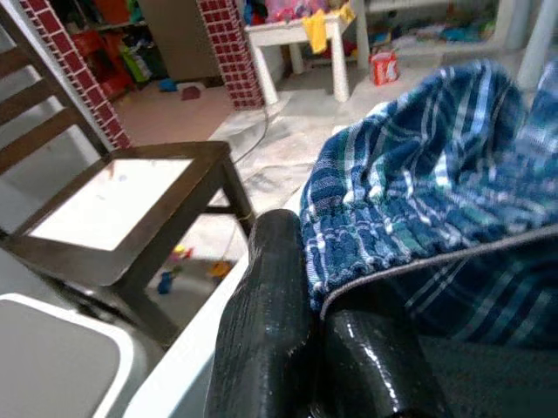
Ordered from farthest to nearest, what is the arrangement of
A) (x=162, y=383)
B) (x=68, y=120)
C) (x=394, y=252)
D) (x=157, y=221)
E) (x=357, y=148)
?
(x=68, y=120), (x=157, y=221), (x=162, y=383), (x=357, y=148), (x=394, y=252)

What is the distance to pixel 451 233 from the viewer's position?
0.069 m

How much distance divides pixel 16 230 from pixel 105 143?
33.1 centimetres

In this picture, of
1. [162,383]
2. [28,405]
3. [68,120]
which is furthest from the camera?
[68,120]

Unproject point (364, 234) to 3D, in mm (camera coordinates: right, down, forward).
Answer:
(17, 5, 75)

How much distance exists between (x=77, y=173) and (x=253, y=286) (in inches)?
44.95

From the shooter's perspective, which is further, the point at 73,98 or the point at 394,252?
the point at 73,98

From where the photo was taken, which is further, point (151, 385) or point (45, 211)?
point (45, 211)

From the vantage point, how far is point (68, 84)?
994mm

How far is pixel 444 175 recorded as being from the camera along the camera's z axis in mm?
86

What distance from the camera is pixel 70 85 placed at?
99.6 centimetres

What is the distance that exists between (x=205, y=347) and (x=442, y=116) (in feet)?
0.597

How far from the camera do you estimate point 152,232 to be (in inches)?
26.44

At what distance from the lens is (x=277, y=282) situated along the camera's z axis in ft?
0.201

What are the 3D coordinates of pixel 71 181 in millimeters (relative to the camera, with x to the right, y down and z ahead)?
(-603, -81, 1013)

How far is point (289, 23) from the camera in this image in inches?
62.99

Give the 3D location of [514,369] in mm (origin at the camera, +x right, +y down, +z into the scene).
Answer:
(63, 43, 95)

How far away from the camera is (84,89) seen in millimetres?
1027

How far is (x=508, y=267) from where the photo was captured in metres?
0.095

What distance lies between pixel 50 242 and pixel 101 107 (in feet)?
1.660

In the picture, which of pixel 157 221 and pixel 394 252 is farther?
pixel 157 221

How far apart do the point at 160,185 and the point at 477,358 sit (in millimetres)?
774
